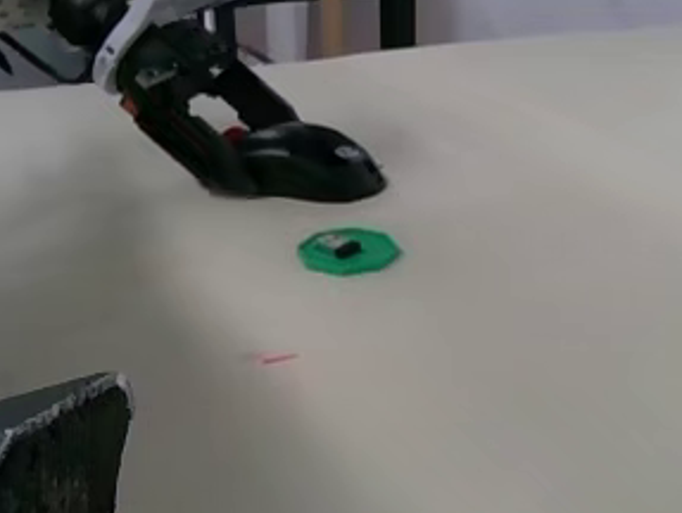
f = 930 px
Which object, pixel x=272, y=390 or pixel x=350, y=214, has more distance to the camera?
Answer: pixel x=350, y=214
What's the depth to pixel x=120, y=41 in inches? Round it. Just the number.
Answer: 19
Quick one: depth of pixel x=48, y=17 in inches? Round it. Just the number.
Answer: 21
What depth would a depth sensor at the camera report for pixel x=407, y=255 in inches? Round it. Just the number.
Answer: 18
